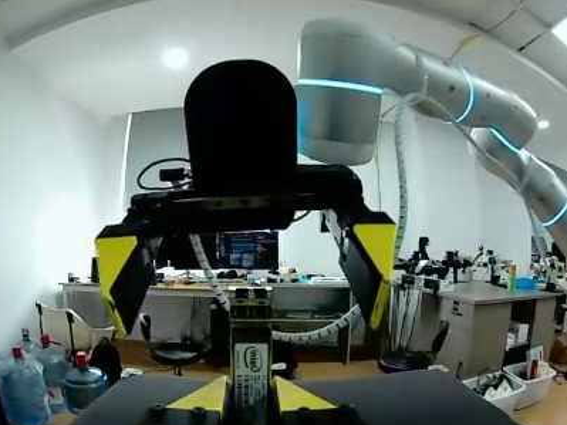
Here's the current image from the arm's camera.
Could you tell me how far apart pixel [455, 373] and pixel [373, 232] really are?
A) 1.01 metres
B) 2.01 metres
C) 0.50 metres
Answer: B
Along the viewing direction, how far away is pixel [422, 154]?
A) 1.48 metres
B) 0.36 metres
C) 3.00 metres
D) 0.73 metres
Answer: C
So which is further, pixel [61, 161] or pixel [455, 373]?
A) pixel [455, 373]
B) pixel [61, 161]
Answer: B
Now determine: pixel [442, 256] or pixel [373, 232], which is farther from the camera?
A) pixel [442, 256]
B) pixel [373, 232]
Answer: A
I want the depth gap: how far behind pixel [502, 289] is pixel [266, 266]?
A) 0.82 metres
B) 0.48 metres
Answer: A
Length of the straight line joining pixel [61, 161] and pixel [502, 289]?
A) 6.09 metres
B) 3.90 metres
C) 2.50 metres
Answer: B
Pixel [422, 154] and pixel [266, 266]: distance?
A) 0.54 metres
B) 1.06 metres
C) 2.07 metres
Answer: C
